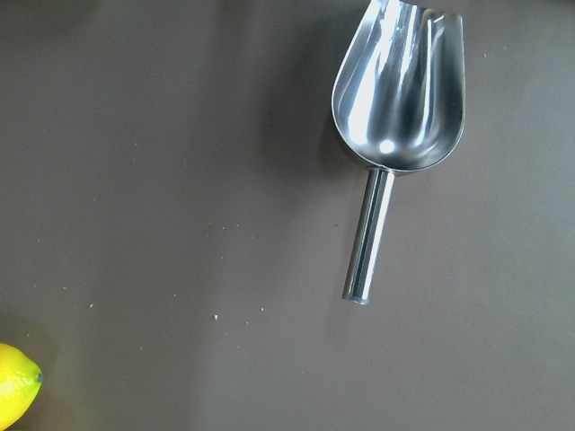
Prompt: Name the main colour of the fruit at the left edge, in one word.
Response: Yellow

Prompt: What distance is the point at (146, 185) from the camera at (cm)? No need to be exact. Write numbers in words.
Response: Thirty-three centimetres.

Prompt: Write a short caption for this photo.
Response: Scoop and lemon on a table

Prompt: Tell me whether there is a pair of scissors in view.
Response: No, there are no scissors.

